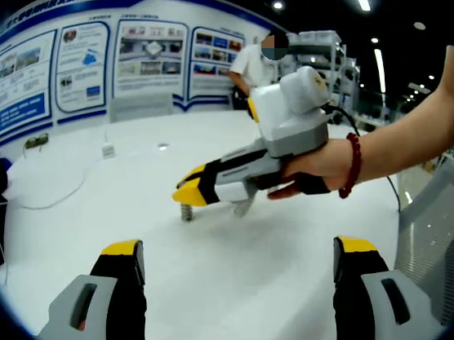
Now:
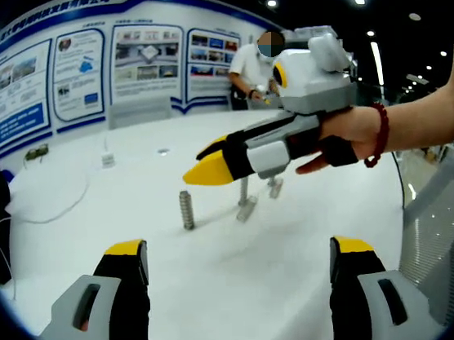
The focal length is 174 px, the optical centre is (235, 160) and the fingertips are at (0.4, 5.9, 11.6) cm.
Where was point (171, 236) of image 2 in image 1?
[168, 227]
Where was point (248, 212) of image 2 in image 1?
[245, 208]
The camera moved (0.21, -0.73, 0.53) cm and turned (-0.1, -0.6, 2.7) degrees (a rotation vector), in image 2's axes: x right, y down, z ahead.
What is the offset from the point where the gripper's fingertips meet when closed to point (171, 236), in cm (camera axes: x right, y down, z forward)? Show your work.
Same point in image 1: (168, 227)
Lens distortion: too large to triangulate
Depth ≈ 20.3 cm
Right of the camera ≈ -8.6 cm
Down from the camera ≈ 10.2 cm
Offset = (right, down, depth) − fingertips = (-8.6, 10.2, 20.3) − (0.4, 5.9, 11.6) = (-9.0, 4.3, 8.7) cm
Between the fingers? no
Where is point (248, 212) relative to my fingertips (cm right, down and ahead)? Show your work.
Same point in image 1: (245, 208)
Lens distortion: small
Corrected for the turn = (245, 208) rotated by (0.1, 0.6, -2.7) degrees = (249, 207)
Parallax in y = 207 − 212 = -5 px, too small to triangulate
Depth ≈ 25.1 cm
Right of the camera ≈ 1.9 cm
Down from the camera ≈ 7.9 cm
Offset = (right, down, depth) − fingertips = (1.9, 7.9, 25.1) − (0.4, 5.9, 11.6) = (1.5, 2.0, 13.5) cm
Between the fingers? no
